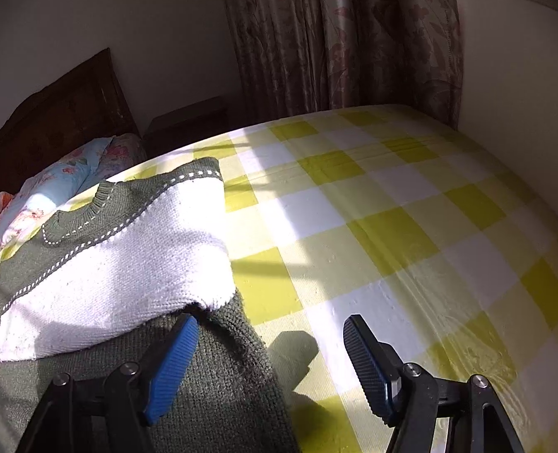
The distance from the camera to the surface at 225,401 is 105 mm.
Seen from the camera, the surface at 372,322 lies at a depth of 140 mm.
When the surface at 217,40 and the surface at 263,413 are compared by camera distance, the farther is the surface at 217,40.
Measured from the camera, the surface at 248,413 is 101 mm away.
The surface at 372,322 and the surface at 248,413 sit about 90 mm from each other.
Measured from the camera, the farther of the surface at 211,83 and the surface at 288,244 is the surface at 211,83.
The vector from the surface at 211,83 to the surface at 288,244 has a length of 1612 mm.
